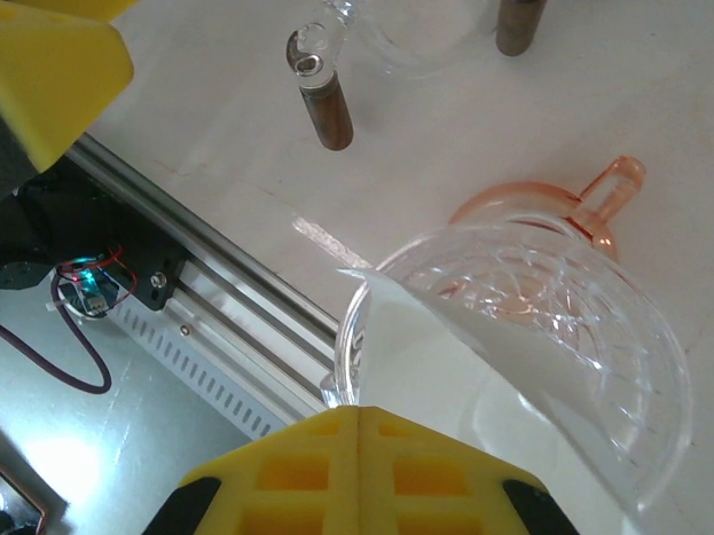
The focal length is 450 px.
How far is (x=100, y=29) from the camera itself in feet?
0.378

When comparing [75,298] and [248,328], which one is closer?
[248,328]

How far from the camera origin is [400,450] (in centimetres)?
7.1

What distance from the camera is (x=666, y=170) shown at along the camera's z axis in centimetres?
24.8

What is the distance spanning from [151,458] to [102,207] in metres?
0.260

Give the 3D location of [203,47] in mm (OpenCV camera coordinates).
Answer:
(-117, -168, 340)

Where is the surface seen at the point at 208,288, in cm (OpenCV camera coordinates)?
(-12.8, 1.8, 38.6)

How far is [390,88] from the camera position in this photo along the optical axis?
29.5cm

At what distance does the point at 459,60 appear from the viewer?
0.275m

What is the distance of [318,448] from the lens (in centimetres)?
7.1

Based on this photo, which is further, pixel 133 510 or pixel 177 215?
pixel 133 510

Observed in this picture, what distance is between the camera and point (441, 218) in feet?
0.983

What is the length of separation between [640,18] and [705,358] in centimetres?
19.3

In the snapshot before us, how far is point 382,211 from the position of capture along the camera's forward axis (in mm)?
314

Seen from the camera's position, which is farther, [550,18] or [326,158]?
[326,158]

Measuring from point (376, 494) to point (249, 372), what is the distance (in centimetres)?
34.8

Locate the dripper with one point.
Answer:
[586,313]

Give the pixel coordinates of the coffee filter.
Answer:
(448,370)

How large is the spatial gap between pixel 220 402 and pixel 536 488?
1.275 ft
